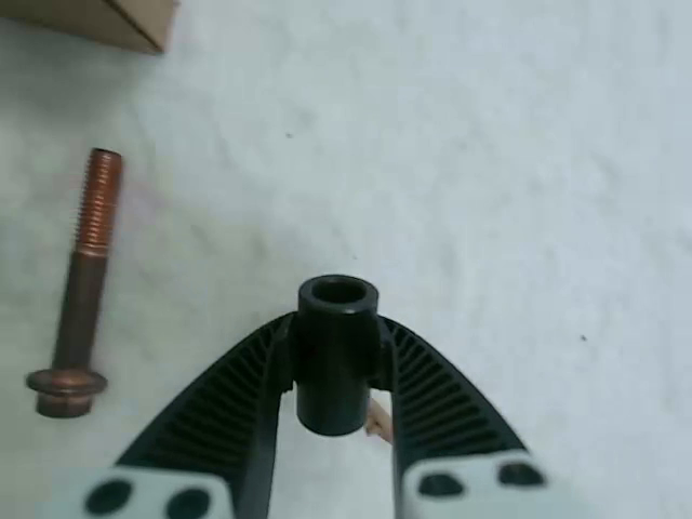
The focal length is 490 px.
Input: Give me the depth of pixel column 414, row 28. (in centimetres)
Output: approximately 16.1 cm
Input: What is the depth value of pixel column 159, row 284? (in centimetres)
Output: approximately 15.6 cm
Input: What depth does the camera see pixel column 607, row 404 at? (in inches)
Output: approximately 6.6 in
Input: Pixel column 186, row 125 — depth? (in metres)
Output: approximately 0.156 m
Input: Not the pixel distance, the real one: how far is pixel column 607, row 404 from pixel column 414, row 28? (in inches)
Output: approximately 5.6 in
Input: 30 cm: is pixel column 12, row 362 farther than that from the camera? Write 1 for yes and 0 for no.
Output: 0
